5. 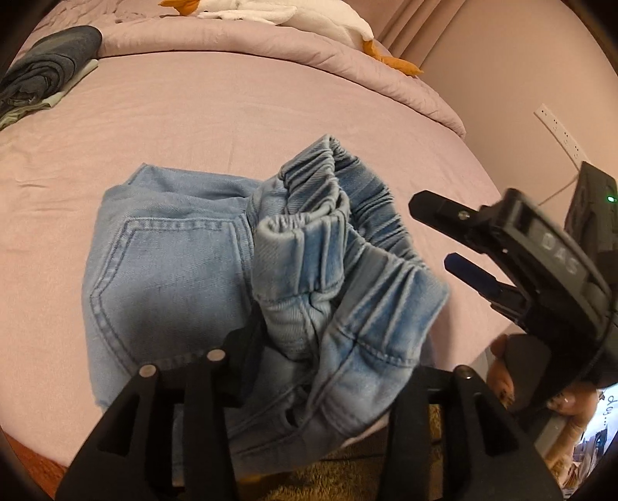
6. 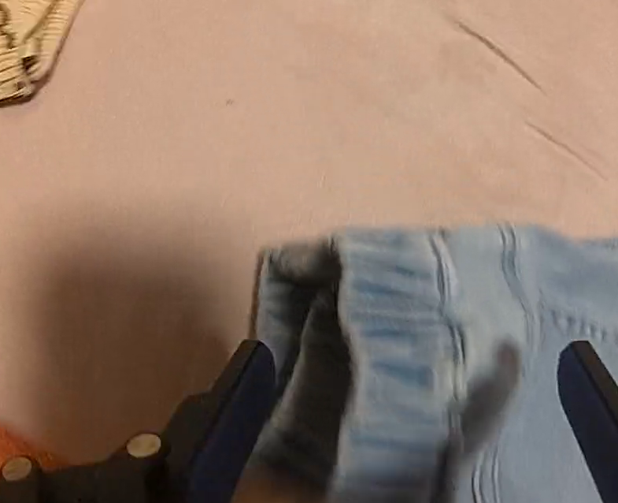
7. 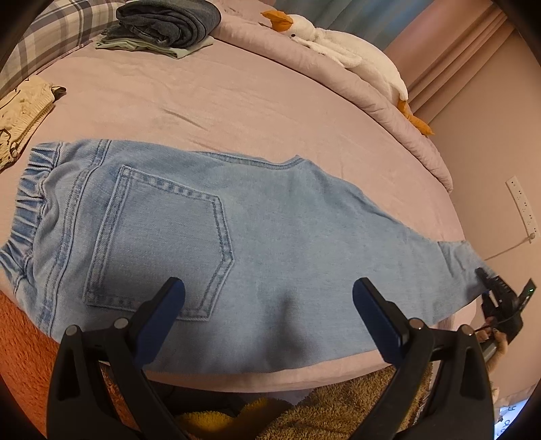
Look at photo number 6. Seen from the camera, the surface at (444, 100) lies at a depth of 8.4 inches.
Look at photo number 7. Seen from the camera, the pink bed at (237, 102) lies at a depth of 10.8 inches.
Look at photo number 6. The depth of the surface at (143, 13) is 7.5 inches.
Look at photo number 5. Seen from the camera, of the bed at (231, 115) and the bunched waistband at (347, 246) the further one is the bed.
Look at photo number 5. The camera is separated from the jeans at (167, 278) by 4.2 inches.
